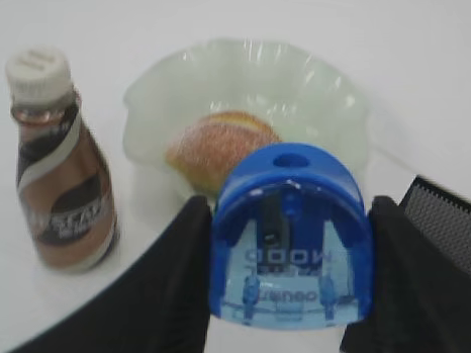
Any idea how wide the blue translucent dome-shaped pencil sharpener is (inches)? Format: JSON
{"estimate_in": 1.3}
